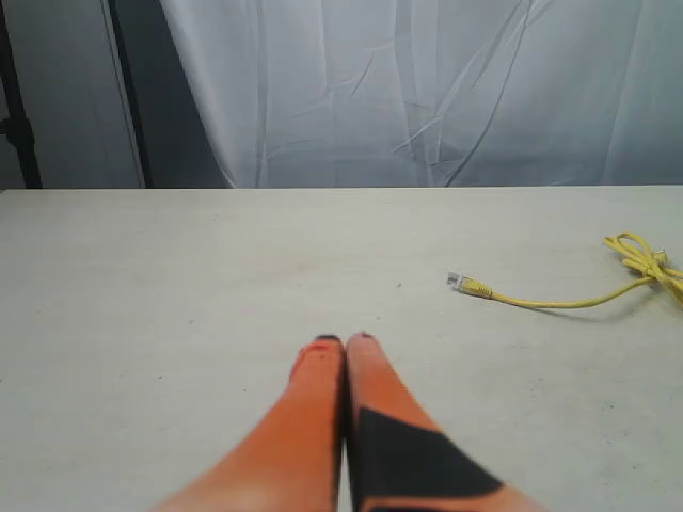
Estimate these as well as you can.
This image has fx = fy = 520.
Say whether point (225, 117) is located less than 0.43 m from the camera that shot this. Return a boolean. false
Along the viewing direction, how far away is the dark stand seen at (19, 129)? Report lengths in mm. Approximately 722 mm.
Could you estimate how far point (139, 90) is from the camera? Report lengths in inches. Looks like 39.5 in.
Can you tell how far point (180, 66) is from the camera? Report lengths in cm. I'd say 71.0 cm.
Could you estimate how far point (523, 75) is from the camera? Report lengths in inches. Somewhere near 28.4 in.
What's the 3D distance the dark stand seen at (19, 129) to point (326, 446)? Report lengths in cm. I get 79.7 cm.
